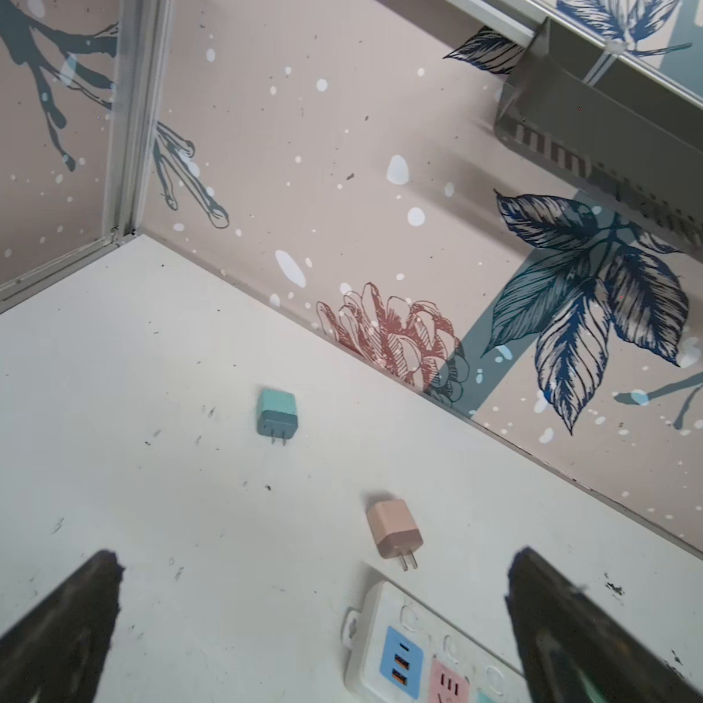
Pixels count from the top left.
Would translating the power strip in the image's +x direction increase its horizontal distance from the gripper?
yep
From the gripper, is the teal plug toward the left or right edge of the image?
left
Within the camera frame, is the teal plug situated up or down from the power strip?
up
